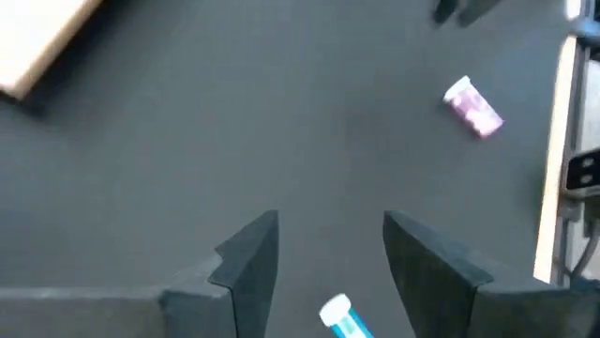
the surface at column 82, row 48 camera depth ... 0.303 meters
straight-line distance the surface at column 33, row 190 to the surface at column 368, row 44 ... 0.357 meters
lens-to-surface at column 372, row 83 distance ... 0.331 meters
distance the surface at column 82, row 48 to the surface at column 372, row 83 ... 0.301 meters
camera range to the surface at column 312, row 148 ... 0.297 meters
